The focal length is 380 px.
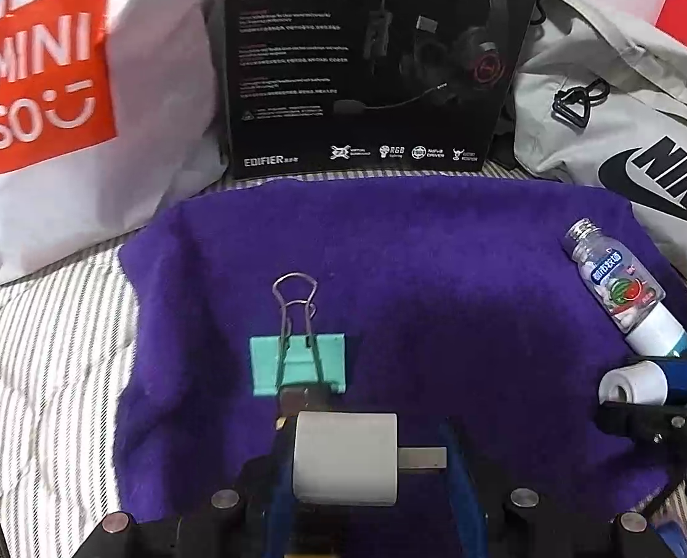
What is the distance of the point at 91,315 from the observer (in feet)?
0.63

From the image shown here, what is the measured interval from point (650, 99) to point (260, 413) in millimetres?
373

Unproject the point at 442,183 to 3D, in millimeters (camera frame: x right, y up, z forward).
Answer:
(61, 62, 230)

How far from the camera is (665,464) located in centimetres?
13.3

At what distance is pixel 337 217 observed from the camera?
0.22 meters

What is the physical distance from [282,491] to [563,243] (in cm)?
24.8

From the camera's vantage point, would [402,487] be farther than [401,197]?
No

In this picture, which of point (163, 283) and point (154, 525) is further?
point (163, 283)

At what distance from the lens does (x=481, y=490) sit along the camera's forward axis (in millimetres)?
73

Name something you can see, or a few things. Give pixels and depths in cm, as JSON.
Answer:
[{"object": "tilted white charger block", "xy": [345, 459], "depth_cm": 9.3}, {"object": "white-and-teal container", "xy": [657, 334], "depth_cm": 17.3}, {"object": "green binder clip", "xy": [298, 362], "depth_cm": 16.0}, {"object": "black-and-brass cylinder", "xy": [312, 543], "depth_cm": 11.3}, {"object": "purple towel", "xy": [441, 248], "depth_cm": 23.2}, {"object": "black headset box", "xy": [380, 39], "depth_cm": 21.3}]

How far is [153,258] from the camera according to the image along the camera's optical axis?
0.577 ft

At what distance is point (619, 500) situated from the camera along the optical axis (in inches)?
5.02

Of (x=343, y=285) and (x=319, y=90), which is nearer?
(x=343, y=285)

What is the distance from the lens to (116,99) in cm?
14.9

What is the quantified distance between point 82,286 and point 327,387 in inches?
7.08

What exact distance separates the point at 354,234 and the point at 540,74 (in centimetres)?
22.1

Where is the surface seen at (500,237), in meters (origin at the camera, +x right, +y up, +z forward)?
(0.107, 0.031, 0.243)

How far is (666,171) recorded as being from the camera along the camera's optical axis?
213mm
